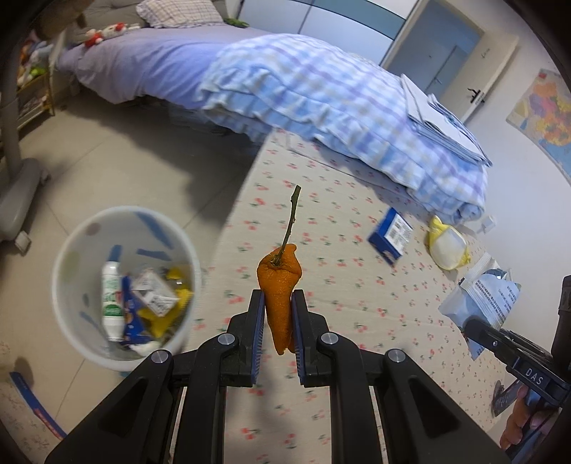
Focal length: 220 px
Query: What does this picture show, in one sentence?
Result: A black gripper is in front of an orange, carrot-like object above a flower-patterned surface, with a bin of packages to the left and bedding behind.
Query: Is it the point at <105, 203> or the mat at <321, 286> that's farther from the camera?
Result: The point at <105, 203>
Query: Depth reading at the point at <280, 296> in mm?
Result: 119 millimeters
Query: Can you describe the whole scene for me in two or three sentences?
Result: This looks like a bedroom, with a flower-patterned surface in the middle and blue and white checked bedding at its far end. Black gripper fingers frame an orange, carrot-like object, and a second gripper on the right is near a crumpled whitish wrapper. On the left, a round white bin holding assorted packages sits on a tiled floor.
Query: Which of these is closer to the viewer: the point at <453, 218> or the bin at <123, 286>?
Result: The bin at <123, 286>
